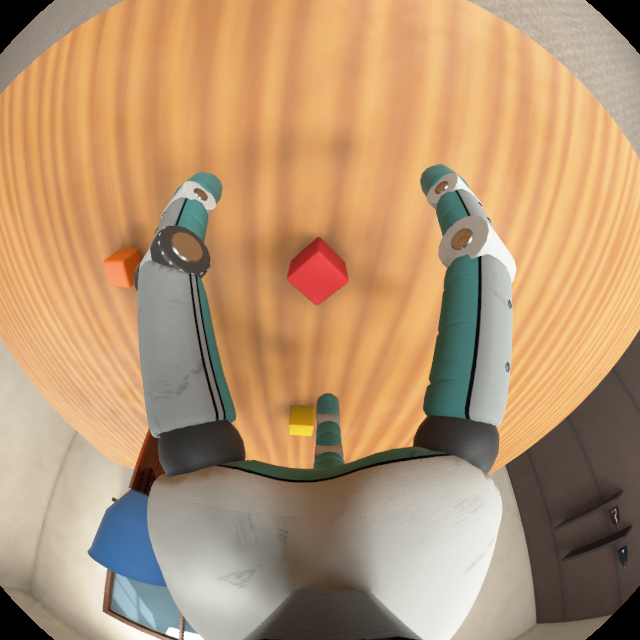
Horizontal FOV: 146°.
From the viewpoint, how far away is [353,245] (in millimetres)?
176

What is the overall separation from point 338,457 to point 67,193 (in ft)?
1.04

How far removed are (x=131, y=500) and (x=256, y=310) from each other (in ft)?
1.15

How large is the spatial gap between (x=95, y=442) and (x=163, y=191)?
38.71 inches

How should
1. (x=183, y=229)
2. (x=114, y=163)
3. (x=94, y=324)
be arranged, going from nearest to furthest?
(x=183, y=229), (x=114, y=163), (x=94, y=324)

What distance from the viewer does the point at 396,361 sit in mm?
253

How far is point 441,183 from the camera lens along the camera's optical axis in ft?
0.25

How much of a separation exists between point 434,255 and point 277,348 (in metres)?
0.17

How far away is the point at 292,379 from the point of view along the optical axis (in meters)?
0.27

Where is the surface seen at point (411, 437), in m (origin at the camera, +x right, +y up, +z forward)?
(0.157, -0.201, 0.377)

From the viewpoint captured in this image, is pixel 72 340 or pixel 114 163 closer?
pixel 114 163

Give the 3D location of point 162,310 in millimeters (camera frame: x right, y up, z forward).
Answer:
(-34, 2, 46)

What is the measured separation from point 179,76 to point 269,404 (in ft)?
1.13

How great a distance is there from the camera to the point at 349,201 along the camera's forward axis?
0.15 m

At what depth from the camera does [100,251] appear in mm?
167

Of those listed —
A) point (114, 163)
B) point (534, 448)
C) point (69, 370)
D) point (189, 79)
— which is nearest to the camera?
point (189, 79)

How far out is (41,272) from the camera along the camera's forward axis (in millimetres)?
171

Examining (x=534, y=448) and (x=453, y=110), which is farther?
(x=534, y=448)

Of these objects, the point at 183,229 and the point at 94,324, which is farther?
the point at 94,324

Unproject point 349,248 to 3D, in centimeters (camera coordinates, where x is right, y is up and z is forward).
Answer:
(2.2, 5.2, 17.7)

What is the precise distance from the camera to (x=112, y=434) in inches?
18.28

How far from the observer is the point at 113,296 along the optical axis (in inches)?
7.84

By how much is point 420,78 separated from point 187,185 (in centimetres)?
15.5
